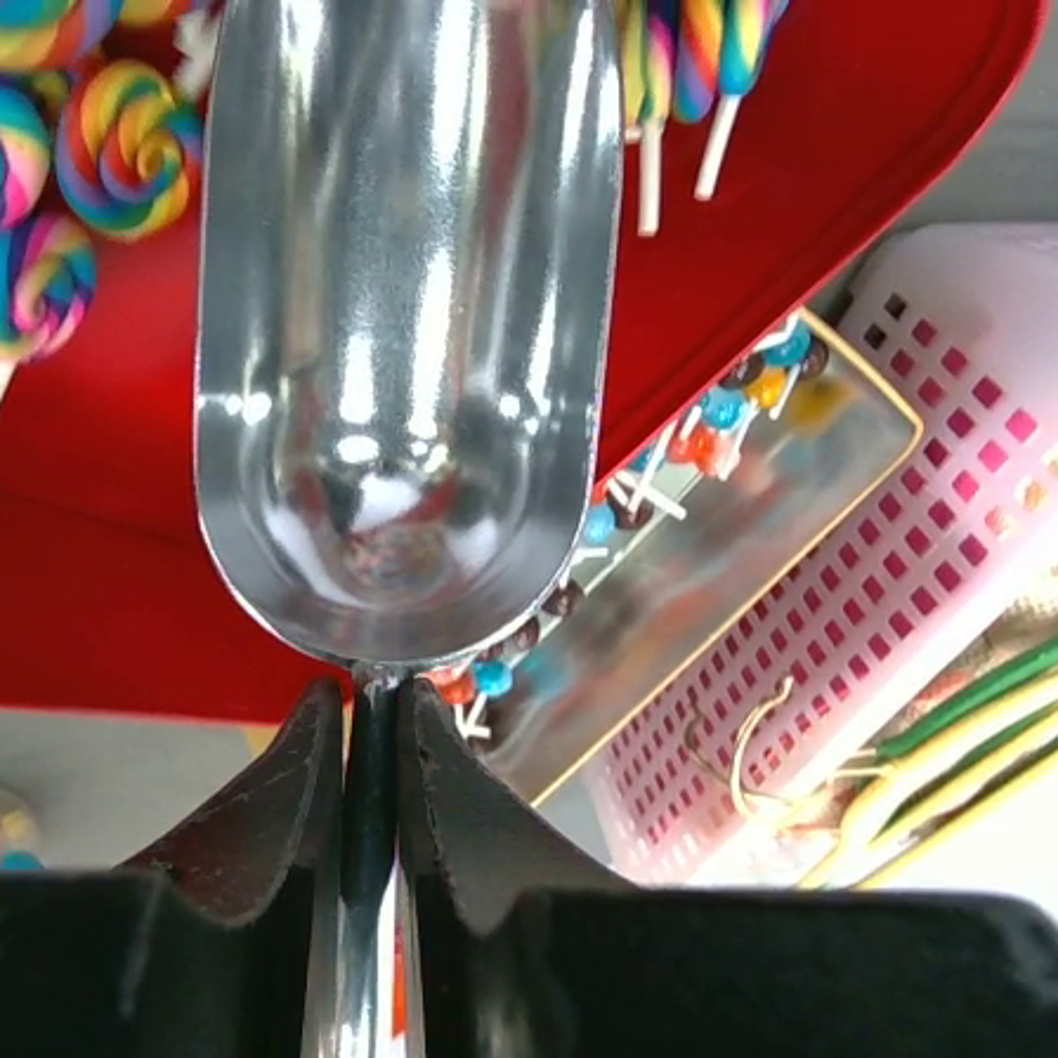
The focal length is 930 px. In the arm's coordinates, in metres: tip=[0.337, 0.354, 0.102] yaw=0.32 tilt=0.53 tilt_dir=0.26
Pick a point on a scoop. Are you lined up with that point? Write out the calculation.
Scoop: pixel (412, 154)
Where the gripper would land: (186, 413)
Error right in the picture ≈ 0.025 m
Error up in the picture ≈ 0.070 m
Picture right, in the arm's axes = (cos(yaw), sin(yaw)) = (cos(0.32), sin(0.32)) = (0.949, 0.315)
Picture up, in the arm's axes = (-sin(yaw), cos(yaw)) = (-0.315, 0.949)
Move = error right · picture right + error up · picture up = 0.025 · (0.949, 0.315) + 0.070 · (-0.315, 0.949) = (0.002, 0.074) m
New position = tip + move = (0.337, 0.354) + (0.002, 0.074) = (0.339, 0.428) m
Distance to move = √(0.002² + 0.074²) = 0.074 m
Lined up (within 0.02 m)? 0.074 ≥ 0.02, so no
